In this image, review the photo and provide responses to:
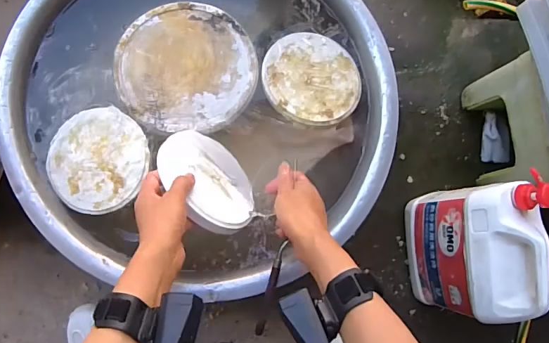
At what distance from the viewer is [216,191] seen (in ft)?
1.75

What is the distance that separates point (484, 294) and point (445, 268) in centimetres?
8.9

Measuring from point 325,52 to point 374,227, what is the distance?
0.31 metres

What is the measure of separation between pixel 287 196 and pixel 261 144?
13.9 cm

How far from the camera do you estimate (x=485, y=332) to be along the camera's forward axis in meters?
0.75

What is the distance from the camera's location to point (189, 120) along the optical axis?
0.57m

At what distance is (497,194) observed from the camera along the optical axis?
0.52m

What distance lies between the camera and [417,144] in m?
0.77

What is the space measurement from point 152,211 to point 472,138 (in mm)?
637

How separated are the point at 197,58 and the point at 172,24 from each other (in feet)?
0.21

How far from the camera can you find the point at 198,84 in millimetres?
583

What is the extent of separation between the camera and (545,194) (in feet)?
1.48

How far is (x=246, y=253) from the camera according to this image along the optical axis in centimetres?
55.7

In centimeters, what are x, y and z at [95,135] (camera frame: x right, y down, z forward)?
(-23.8, -5.4, 54.7)

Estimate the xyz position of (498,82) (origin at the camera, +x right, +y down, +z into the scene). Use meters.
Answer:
(0.391, -0.162, 0.668)

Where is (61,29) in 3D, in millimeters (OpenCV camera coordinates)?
(-303, -222, 562)

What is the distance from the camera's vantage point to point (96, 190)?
538 mm
